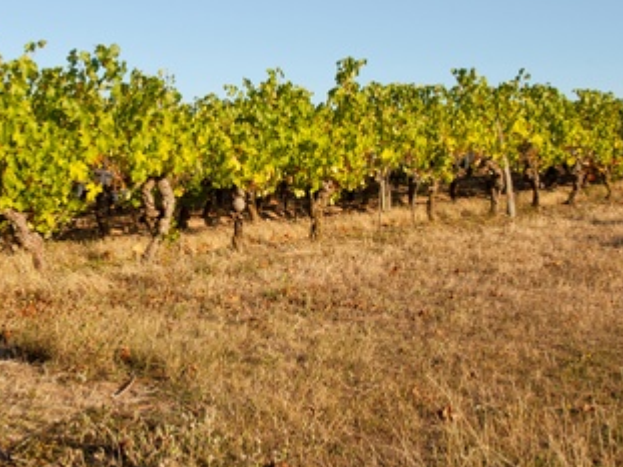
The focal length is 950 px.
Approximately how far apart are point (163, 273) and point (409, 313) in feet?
12.1

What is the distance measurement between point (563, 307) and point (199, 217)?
525 inches

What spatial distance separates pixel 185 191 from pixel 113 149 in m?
2.74

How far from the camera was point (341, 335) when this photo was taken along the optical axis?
24.9 feet

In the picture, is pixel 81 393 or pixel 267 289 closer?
pixel 81 393

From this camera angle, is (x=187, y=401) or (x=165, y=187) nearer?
(x=187, y=401)

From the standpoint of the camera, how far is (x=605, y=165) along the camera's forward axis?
27.6m

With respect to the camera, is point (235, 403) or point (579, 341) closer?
point (235, 403)

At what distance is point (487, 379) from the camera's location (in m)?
6.31

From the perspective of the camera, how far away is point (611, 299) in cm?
956

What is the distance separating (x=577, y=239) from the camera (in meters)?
15.6

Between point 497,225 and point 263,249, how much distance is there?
600 centimetres

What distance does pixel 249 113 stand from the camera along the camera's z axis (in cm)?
1744

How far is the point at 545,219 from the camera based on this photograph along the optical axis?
1987cm

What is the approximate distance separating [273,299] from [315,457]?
5312 millimetres

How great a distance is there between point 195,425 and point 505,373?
9.34ft

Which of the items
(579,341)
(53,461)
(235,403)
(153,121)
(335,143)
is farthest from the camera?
(335,143)

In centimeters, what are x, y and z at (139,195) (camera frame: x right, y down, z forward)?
(-273, -60, 1500)

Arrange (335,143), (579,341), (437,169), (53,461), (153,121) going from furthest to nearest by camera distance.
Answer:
(437,169)
(335,143)
(153,121)
(579,341)
(53,461)

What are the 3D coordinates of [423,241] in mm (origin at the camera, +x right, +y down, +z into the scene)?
(1741, 107, 15682)

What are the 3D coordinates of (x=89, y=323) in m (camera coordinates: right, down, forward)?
(-1.53, 0.63, 6.50)

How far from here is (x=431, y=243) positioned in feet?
50.3

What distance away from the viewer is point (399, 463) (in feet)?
14.1
